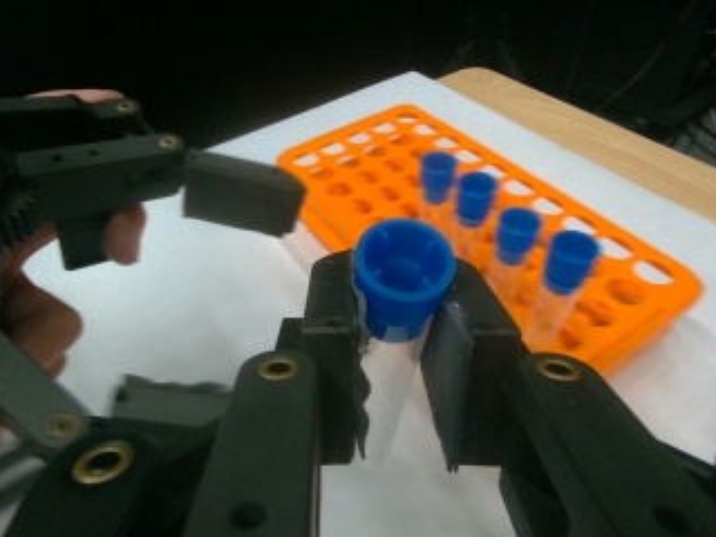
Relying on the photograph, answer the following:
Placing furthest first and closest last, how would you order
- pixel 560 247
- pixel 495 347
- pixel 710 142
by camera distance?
pixel 710 142, pixel 560 247, pixel 495 347

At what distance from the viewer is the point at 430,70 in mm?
1532

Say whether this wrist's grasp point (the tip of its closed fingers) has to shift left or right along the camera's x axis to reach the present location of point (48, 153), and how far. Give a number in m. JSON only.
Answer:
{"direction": "left", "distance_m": 0.097}

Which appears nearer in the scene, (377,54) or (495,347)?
(495,347)

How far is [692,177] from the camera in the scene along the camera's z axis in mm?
411

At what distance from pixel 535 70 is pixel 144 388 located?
1.659 metres

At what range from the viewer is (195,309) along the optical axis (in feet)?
1.017

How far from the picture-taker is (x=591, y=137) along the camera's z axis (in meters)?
0.459

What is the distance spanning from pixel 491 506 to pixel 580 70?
4.946 feet

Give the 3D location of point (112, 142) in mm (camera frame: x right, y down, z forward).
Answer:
(-78, -40, 151)

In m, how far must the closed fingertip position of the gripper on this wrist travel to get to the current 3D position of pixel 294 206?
0.070

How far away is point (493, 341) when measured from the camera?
0.072 metres

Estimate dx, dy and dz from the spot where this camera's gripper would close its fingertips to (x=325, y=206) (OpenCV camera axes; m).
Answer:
(-0.025, -0.045, 0.190)

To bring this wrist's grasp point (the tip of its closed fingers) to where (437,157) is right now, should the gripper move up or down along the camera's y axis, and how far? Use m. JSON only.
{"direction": "up", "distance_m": 0.054}

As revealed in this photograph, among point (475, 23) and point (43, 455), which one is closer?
point (43, 455)

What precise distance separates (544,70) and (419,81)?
1172 millimetres

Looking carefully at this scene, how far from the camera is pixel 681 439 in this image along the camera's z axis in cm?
23.8

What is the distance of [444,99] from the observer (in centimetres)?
48.7

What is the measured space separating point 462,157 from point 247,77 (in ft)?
2.587

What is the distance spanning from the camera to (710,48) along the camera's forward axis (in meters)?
1.410

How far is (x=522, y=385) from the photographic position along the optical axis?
68mm

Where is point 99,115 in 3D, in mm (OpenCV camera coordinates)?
(-87, -52, 160)

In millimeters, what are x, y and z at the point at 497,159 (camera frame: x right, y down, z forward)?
(92, -72, 325)

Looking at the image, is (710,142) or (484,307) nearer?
(484,307)

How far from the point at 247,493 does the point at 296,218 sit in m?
0.135

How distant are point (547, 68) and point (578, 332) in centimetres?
149.0

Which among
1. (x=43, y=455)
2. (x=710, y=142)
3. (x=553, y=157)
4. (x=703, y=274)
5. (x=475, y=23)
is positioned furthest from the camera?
(x=710, y=142)
